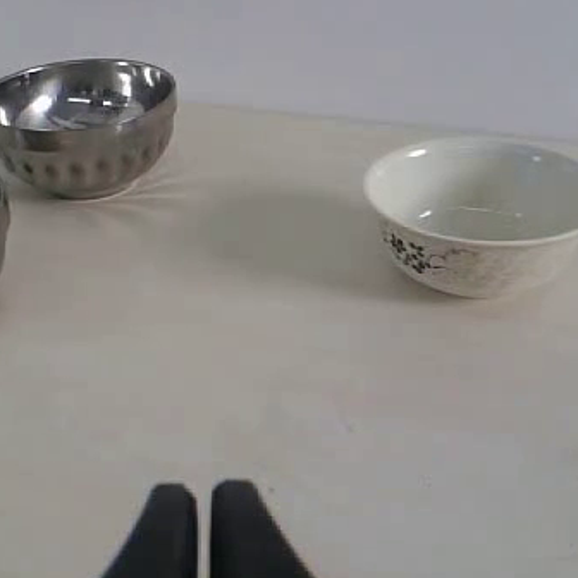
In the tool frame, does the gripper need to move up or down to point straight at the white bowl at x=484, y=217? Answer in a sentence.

In the end effector's frame, pointing straight at the white bowl at x=484, y=217 requires the gripper to move down.

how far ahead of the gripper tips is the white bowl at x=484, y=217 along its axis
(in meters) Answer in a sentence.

The remaining forward travel before the fingers are even with the white bowl at x=484, y=217 is 0.40 m.

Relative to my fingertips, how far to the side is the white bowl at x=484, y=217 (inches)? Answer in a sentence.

The horizontal offset in the image from the tool tip to the white bowl at x=484, y=217 is 7 in to the right.

